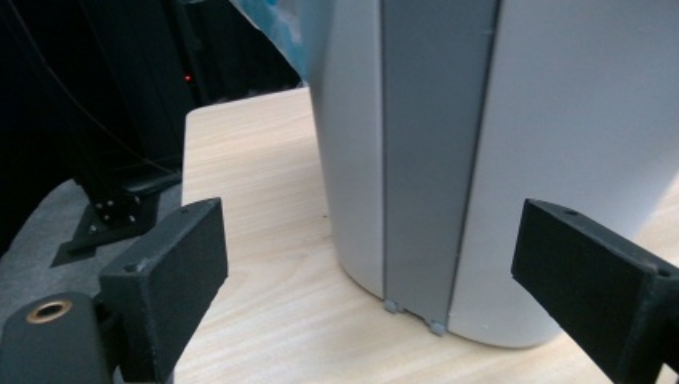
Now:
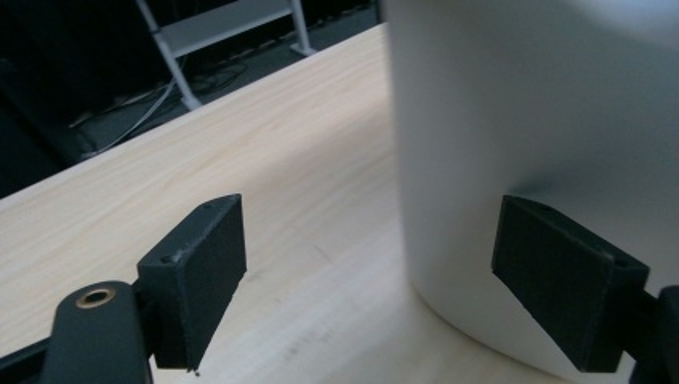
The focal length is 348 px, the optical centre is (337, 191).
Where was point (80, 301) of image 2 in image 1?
on the gripper
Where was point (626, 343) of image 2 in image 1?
on the gripper
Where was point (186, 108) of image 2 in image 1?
hidden
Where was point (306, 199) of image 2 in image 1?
hidden
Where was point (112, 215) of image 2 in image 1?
[309, 117]
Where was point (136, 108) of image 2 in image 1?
hidden
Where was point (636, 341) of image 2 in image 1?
on the gripper
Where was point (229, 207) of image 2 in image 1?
on the gripper
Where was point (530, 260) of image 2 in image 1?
on the gripper
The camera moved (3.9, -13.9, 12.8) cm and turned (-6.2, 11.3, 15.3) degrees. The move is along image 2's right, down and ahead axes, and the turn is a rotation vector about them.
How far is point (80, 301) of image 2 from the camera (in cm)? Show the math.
In image 1: it moves with the camera, so can't triangulate
Depth ≈ 6.1 cm
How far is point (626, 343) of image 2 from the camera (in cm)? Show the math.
In image 1: it moves with the camera, so can't triangulate
Depth ≈ 6.5 cm
